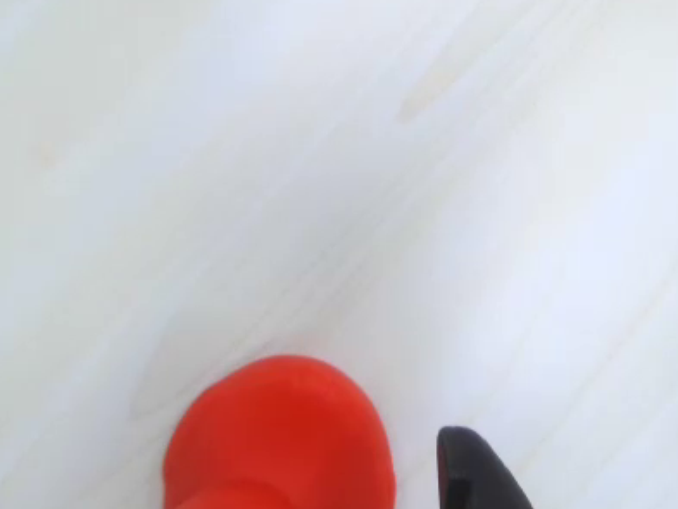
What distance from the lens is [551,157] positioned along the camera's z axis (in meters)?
0.194

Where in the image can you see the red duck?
[271, 502]

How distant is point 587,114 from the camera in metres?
0.198

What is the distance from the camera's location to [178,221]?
19.4cm

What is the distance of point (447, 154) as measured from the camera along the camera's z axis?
197 millimetres
